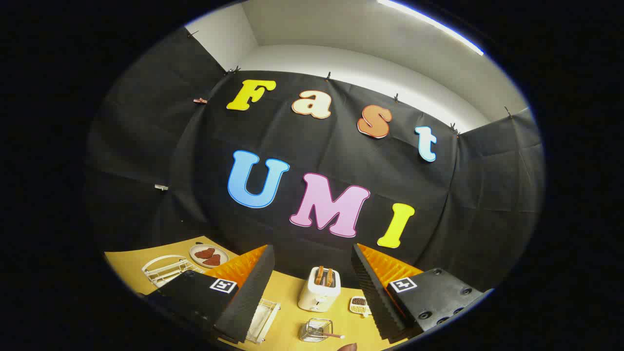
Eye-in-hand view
The yellow table at (x=288, y=298) has a depth from the camera of 487 millimetres.
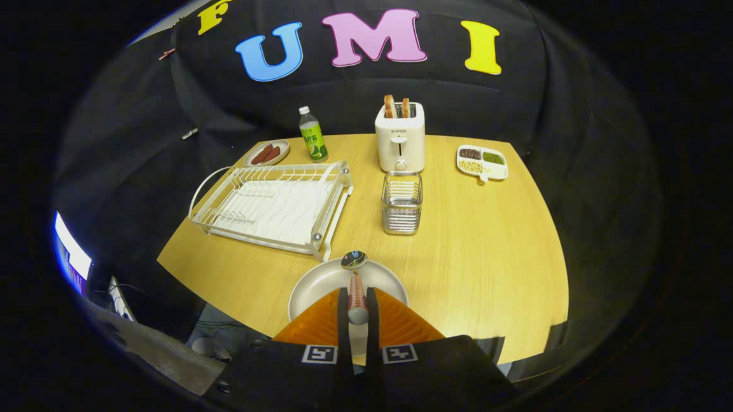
The plate at (x=315, y=285) has a depth from the camera of 328 millimetres.
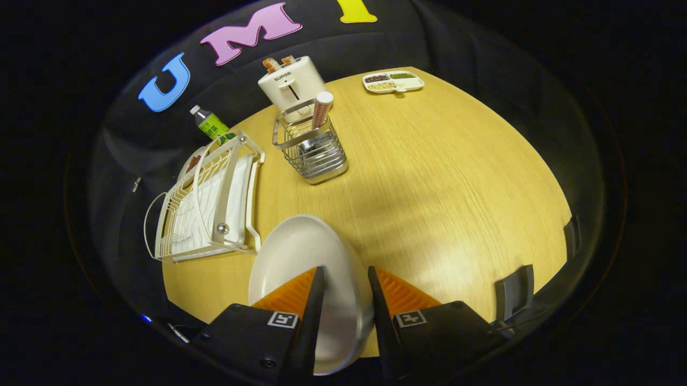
The white toaster at (x=293, y=83) has a depth from the camera of 266 millimetres.
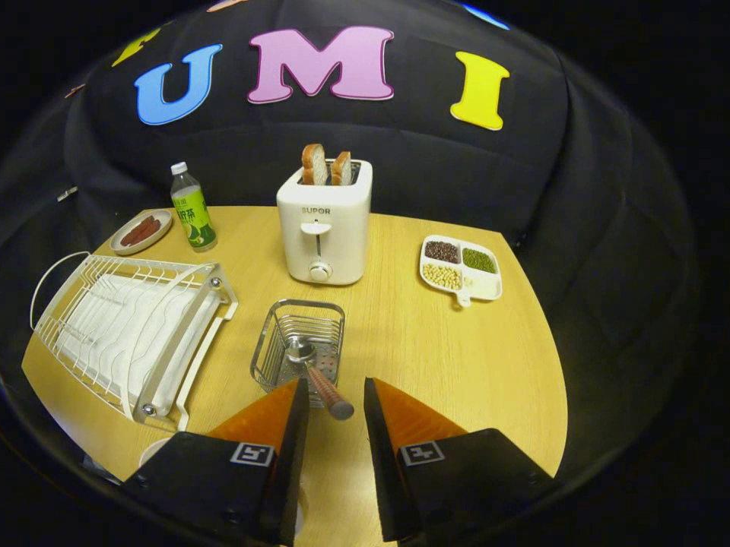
The green-labelled bottle at (x=193, y=208) has a depth from the camera of 369 millimetres.
